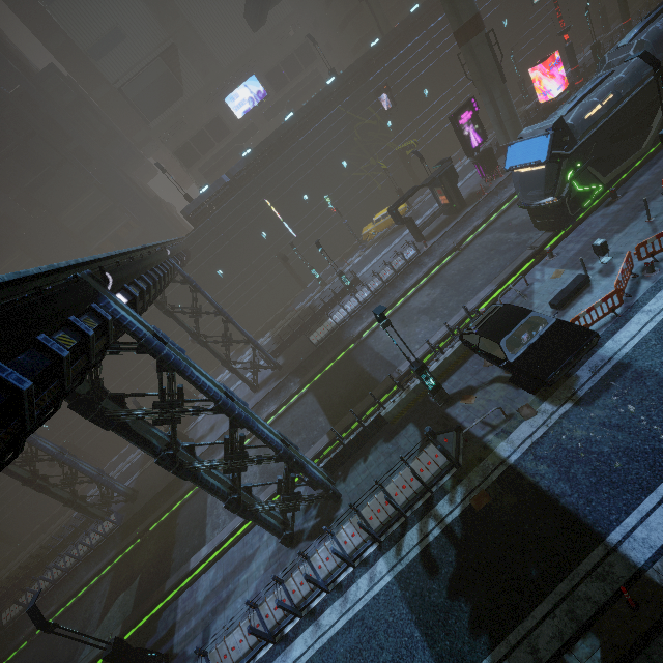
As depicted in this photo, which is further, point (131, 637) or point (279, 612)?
point (131, 637)

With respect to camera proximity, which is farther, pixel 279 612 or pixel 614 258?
pixel 614 258

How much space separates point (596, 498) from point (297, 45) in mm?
56724

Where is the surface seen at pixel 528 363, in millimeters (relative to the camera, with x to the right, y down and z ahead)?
(6218, 996, 10445)

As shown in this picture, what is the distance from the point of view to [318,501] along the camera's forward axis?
14.2m

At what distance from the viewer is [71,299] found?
7.41 meters

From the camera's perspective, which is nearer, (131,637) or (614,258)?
(614,258)

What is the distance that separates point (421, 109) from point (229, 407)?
4002 cm

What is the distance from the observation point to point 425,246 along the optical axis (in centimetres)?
2567

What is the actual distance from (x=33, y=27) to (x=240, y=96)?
23.6 metres

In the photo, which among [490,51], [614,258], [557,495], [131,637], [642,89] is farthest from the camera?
[490,51]

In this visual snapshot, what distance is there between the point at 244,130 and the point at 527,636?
176 ft

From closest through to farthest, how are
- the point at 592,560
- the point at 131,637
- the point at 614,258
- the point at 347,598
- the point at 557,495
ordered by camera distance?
the point at 592,560 < the point at 557,495 < the point at 347,598 < the point at 614,258 < the point at 131,637

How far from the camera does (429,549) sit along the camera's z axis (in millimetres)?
10156

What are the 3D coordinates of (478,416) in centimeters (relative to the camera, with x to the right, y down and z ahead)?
(547, 319, 1238)

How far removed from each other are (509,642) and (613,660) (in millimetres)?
1970

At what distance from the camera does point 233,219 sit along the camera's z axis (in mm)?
34000

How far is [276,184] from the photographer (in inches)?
1355

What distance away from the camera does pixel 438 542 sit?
33.3 feet

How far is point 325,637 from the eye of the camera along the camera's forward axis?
10195 millimetres

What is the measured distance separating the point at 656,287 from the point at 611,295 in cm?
171

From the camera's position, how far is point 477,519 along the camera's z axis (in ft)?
32.6

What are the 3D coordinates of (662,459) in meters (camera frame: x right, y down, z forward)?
(8.29, 3.21, 8.30)
